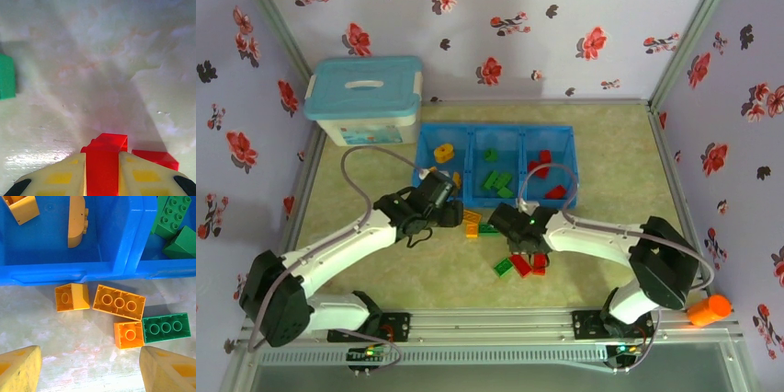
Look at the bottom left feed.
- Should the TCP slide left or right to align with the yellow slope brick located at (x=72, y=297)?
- Left
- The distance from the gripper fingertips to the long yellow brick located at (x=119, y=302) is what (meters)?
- About 0.119 m
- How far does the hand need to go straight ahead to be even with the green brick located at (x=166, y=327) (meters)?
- About 0.094 m
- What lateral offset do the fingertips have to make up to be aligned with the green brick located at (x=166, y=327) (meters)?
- 0.099 m to the right
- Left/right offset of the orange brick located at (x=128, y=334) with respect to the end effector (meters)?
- 0.047 m to the right
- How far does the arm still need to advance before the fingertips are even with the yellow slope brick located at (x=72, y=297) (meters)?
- About 0.092 m
